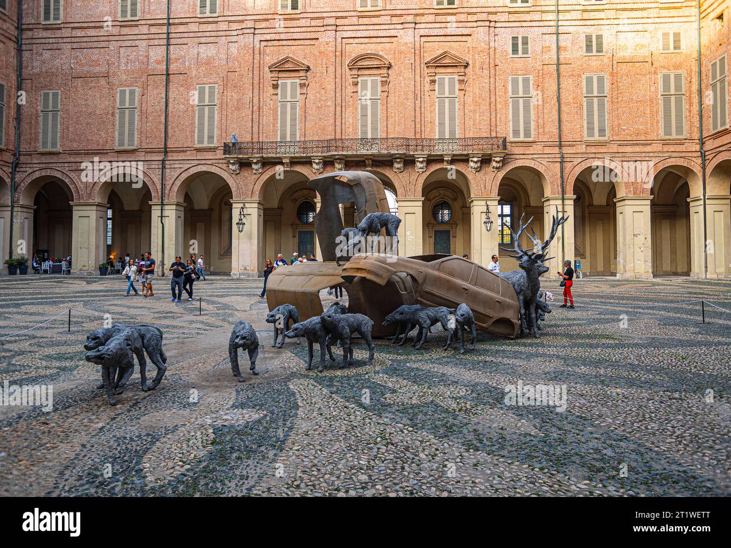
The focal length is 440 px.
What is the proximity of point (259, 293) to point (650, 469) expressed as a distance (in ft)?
52.0

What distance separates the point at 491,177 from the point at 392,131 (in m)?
6.57

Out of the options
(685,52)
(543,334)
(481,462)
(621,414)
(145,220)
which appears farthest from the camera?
(145,220)

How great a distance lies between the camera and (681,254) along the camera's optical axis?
30.4 meters

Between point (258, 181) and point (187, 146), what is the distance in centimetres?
499

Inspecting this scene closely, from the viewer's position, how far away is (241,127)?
2748 centimetres

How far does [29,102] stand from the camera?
28012 mm

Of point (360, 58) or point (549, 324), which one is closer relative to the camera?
point (549, 324)

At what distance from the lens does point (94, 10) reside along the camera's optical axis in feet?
92.9

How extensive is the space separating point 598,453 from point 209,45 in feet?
103

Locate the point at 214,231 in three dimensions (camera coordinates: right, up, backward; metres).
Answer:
(-11.41, 3.23, -33.65)

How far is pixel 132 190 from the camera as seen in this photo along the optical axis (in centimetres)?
3238

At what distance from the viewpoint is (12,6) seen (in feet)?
91.2

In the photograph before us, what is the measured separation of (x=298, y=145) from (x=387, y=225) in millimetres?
20744

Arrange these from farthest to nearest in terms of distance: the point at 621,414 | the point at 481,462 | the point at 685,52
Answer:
1. the point at 685,52
2. the point at 621,414
3. the point at 481,462

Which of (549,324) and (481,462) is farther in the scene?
(549,324)

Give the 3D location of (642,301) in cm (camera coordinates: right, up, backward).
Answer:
(883, -87, -1415)

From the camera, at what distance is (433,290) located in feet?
23.9

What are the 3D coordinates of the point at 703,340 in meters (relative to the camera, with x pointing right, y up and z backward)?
(5.62, -1.10, -7.38)

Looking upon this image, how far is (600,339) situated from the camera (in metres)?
7.67

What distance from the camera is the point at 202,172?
27.9m

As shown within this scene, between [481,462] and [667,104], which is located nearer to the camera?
[481,462]

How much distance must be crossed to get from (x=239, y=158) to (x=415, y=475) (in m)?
26.6
